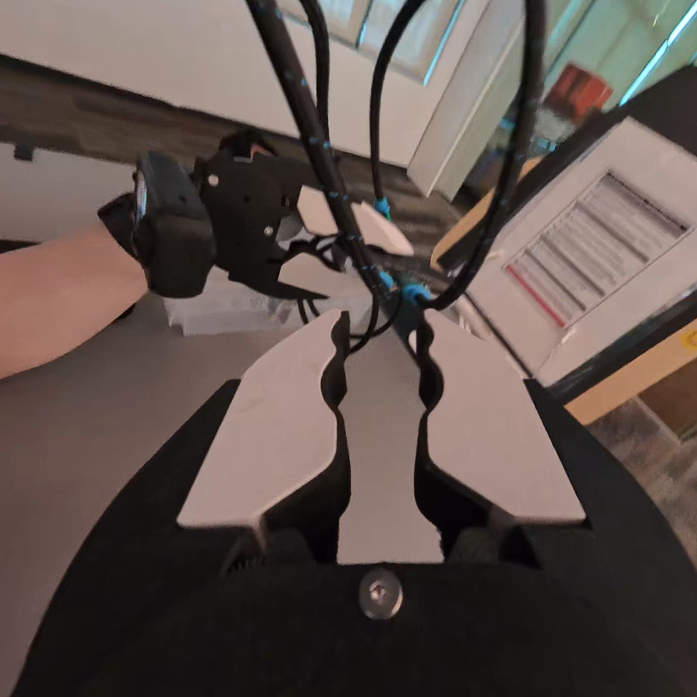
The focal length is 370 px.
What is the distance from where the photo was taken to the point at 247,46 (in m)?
2.396

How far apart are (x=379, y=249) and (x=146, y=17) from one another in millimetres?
2809

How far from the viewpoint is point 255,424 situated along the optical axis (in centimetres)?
8.5

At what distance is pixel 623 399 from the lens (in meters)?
0.396

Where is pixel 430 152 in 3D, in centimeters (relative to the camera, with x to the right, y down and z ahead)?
(78.3, -183.0, 335.3)

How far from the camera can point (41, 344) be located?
35.7cm

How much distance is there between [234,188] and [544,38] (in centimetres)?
18.5

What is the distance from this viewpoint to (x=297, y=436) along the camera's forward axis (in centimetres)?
8.1

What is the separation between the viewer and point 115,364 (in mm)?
437

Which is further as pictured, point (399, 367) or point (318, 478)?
point (399, 367)

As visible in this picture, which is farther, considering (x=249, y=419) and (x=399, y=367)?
(x=399, y=367)

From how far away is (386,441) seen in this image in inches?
19.57

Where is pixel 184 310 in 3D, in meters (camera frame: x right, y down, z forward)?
(-0.187, -0.045, 0.455)

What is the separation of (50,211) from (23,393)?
30.1cm

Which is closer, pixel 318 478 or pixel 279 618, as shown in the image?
pixel 279 618

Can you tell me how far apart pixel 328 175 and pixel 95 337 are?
16.70 inches

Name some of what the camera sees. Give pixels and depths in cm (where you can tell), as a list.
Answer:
- clear plastic box [211,317]
- grey table [86,491]: 35.2 cm
- light wooden board [690,343]: 36.0 cm
- framed white sign board [614,237]: 41.3 cm

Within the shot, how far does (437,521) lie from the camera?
0.245 ft
